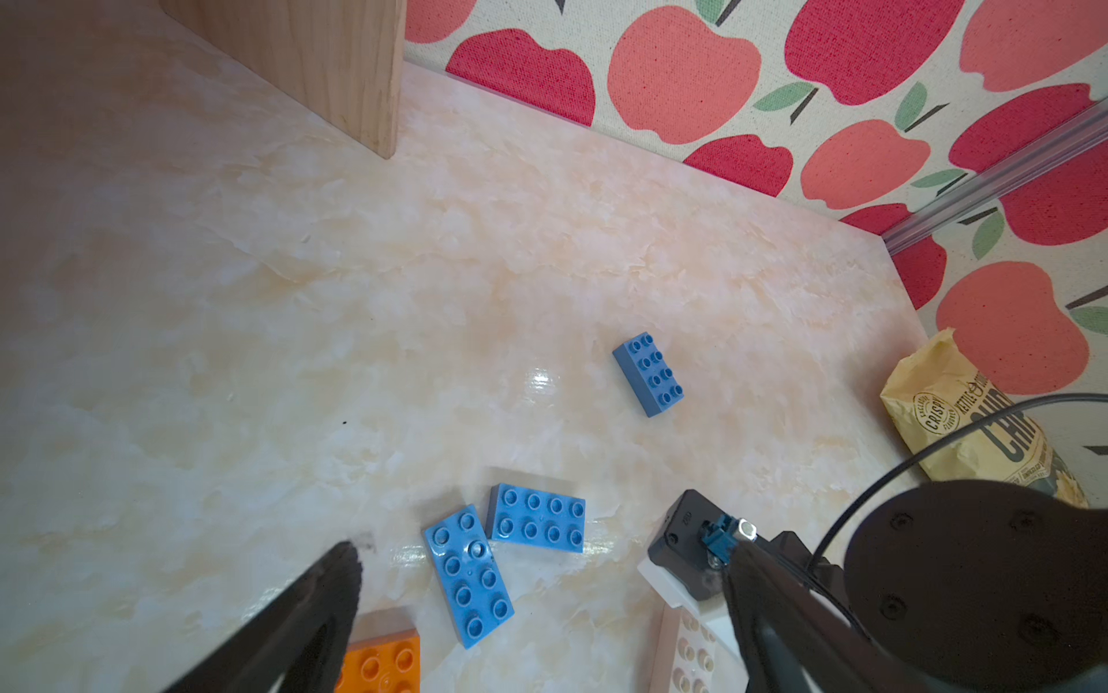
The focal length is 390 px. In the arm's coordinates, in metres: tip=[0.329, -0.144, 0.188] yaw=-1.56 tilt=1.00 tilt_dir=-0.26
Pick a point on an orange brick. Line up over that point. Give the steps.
Orange brick: at (382, 660)
Going straight down, the gripper lands at: (442, 555)
Gap right in the image ≈ -0.024 m
Gap up in the image ≈ -0.045 m
Image right, in the arm's axes = (cos(yaw), sin(yaw)) = (cos(-1.56), sin(-1.56)) = (0.011, -1.000)
Image up, in the arm's axes = (-sin(yaw), cos(yaw)) = (1.000, 0.011)
Move = gap right × image right + gap up × image up = -0.024 × (0.011, -1.000) + (-0.045) × (1.000, 0.011) = (-0.045, 0.024) m
New position = tip + move = (0.329, -0.144) + (-0.045, 0.024) = (0.284, -0.120) m
Distance to move = √((-0.045)² + 0.024²) = 0.051 m
Lined up before moving (within 0.02 m)? 0.051 ≥ 0.02, so no
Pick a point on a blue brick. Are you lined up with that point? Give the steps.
Blue brick: at (479, 600)
Going straight down, the gripper lands at: (442, 555)
Gap right in the image ≈ 0.024 m
Gap up in the image ≈ -0.021 m
Image right, in the arm's axes = (cos(yaw), sin(yaw)) = (cos(-1.56), sin(-1.56)) = (0.011, -1.000)
Image up, in the arm's axes = (-sin(yaw), cos(yaw)) = (1.000, 0.011)
Move = gap right × image right + gap up × image up = 0.024 × (0.011, -1.000) + (-0.021) × (1.000, 0.011) = (-0.021, -0.024) m
New position = tip + move = (0.329, -0.144) + (-0.021, -0.024) = (0.308, -0.168) m
Distance to move = √((-0.021)² + (-0.024)²) = 0.032 m
Lined up (within 0.02 m)? 0.032 ≥ 0.02, so no
